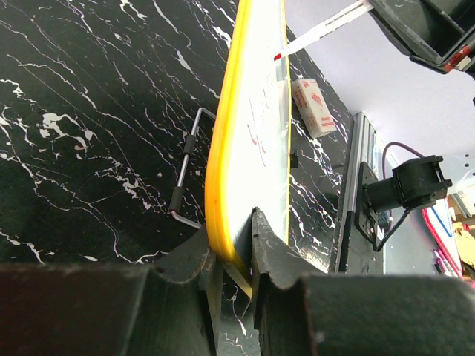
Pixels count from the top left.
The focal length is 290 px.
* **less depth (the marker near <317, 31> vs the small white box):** marker
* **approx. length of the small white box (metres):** 0.116
